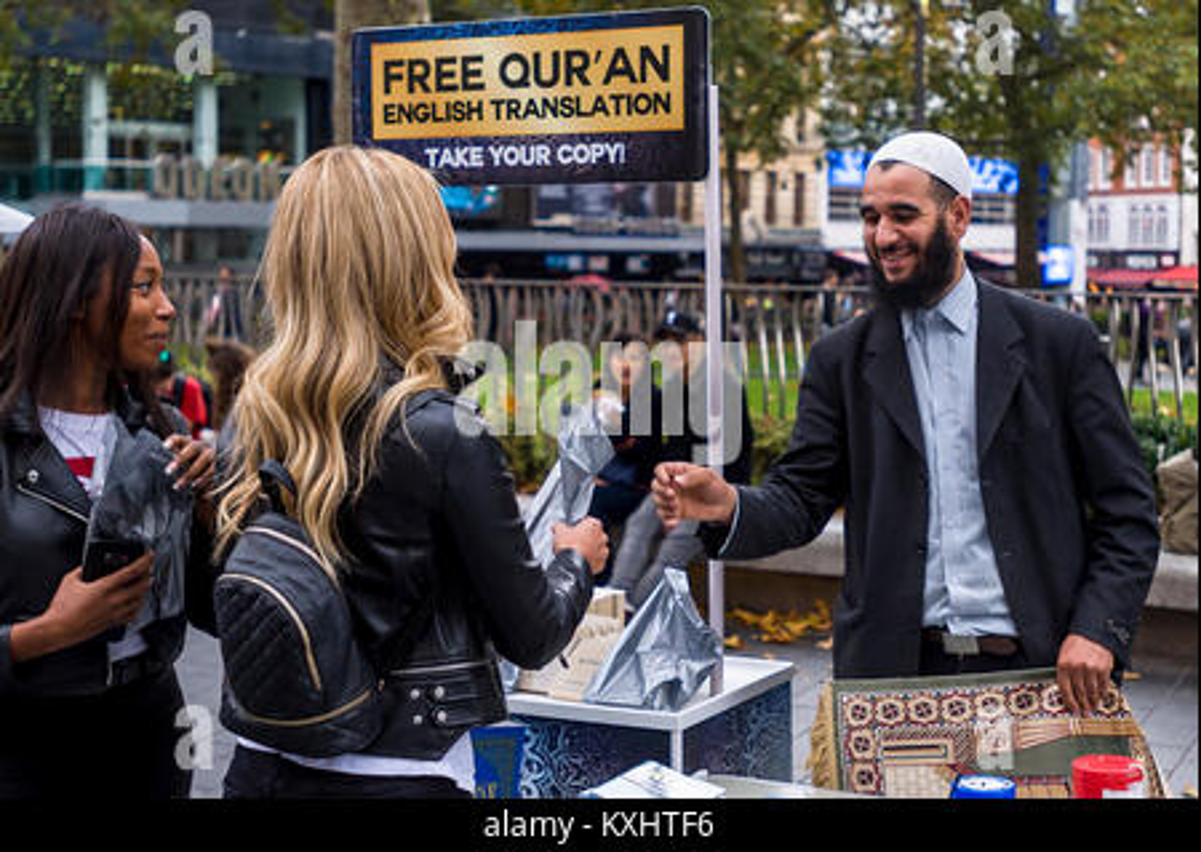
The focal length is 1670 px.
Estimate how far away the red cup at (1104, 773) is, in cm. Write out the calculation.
Edges: (1071, 777), (1146, 777)
Physical size ~ 12.7 cm
Size in pixels = 1146 - 1071 = 75 px
Depth = focal length * physical size / size in pixels = 1670 * 12.7 / 75 = 282.8 cm
